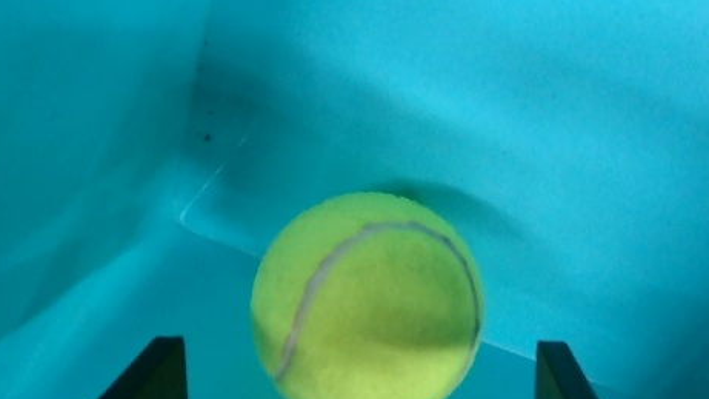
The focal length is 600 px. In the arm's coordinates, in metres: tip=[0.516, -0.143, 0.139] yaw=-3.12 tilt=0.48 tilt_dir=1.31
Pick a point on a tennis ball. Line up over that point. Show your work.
Tennis ball: at (365, 310)
Going straight down, the gripper lands at: (367, 346)
Error right in the picture ≈ -0.002 m
Error up in the picture ≈ 0.008 m
Picture right, in the arm's axes = (cos(yaw), sin(yaw)) = (cos(-3.12), sin(-3.12)) = (-1.000, -0.022)
Picture up, in the arm's axes = (-sin(yaw), cos(yaw)) = (0.022, -1.000)
Move = error right × picture right + error up × picture up = -0.002 × (-1.000, -0.022) + 0.008 × (0.022, -1.000) = (0.002, -0.008) m
Target = tip + move = (0.516, -0.143) + (0.002, -0.008) = (0.518, -0.151) m
Length of the move = √(0.002² + (-0.008)²) = 0.008 m
Lined up to begin with (within 0.02 m)? 0.008 < 0.02, so yes
